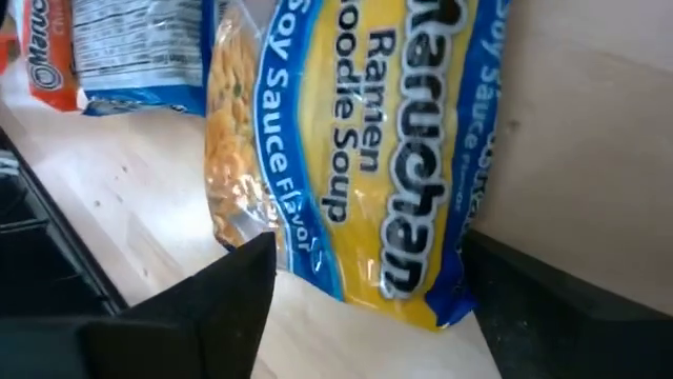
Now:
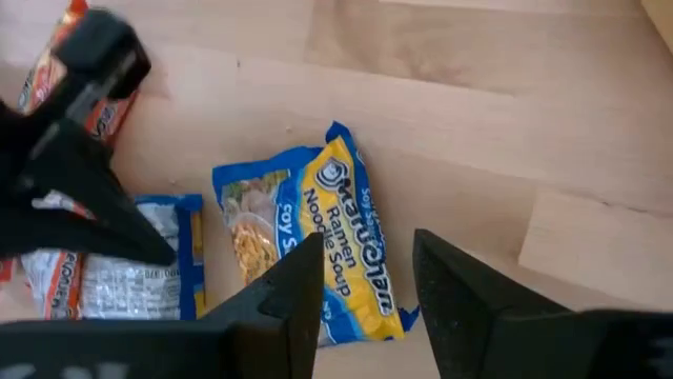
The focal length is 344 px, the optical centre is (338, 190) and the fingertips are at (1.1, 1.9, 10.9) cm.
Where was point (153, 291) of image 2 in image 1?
[161, 24]
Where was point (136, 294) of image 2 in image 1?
[136, 35]
